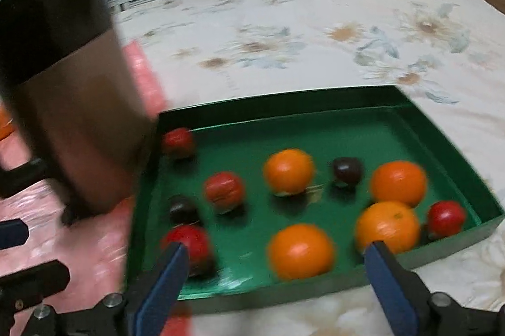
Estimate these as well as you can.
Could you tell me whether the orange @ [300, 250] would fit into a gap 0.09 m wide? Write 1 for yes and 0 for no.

1

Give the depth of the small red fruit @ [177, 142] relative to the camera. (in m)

0.257 m

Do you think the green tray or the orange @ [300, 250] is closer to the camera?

the orange

